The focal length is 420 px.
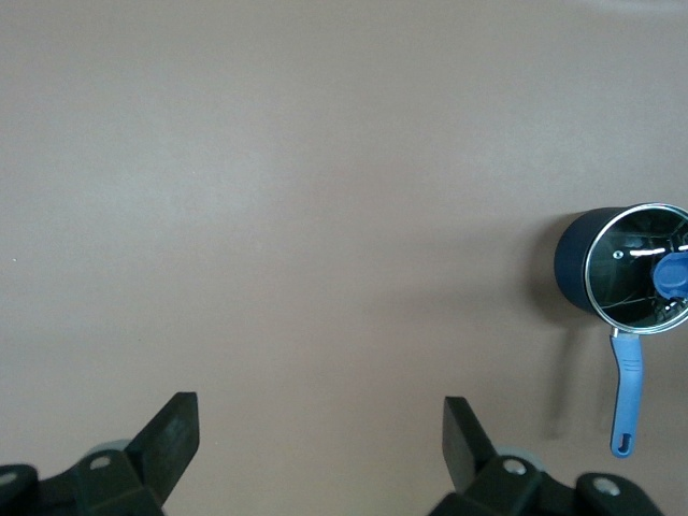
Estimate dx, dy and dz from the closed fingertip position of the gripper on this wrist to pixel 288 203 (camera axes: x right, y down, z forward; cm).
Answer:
(-7.3, -14.6, 43.1)

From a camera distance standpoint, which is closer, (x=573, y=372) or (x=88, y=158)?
(x=88, y=158)

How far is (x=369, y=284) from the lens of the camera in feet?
2.016

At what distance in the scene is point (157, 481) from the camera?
123mm

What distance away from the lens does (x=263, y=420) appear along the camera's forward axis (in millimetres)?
635

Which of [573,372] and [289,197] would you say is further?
[573,372]

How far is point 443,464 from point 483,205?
0.408m

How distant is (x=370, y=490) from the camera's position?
655 mm

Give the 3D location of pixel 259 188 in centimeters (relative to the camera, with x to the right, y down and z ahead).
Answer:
(-12.5, -10.5, 59.1)

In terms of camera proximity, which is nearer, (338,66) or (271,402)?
(338,66)

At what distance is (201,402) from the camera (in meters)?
0.628

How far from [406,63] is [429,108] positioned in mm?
68

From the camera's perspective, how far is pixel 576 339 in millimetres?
637

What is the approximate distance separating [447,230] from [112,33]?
536 millimetres

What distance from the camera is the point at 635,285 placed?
0.585m

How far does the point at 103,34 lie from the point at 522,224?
0.642m

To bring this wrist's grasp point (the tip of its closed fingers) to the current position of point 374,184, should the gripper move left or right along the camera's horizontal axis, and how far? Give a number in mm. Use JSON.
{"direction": "right", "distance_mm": 49}

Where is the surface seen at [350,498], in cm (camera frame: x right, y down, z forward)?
(0.6, 37.3, 65.6)

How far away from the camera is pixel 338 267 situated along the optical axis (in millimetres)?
609

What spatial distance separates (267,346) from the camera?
0.621 m

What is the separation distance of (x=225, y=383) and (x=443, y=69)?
0.555 m

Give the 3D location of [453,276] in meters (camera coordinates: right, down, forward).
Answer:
(0.157, 0.021, 0.618)

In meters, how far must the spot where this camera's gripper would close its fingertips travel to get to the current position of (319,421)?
0.509

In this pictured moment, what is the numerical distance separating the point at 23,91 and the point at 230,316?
0.415 meters

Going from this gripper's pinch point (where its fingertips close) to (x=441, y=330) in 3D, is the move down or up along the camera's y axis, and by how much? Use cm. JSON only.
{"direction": "down", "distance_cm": 4.0}
